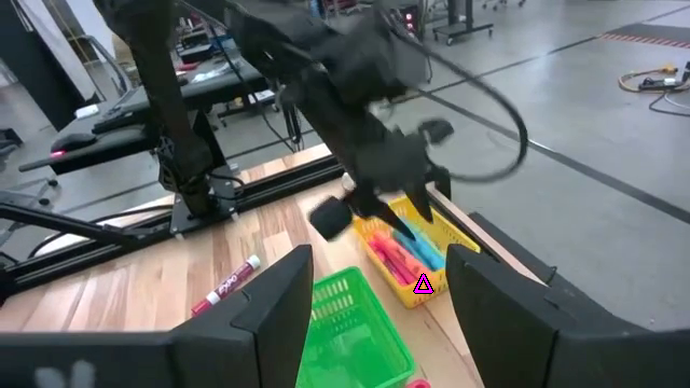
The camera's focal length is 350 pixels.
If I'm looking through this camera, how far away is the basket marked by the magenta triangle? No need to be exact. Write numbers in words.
forty centimetres

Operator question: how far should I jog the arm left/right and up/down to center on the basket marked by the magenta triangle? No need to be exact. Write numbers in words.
right: eight centimetres / down: eighteen centimetres

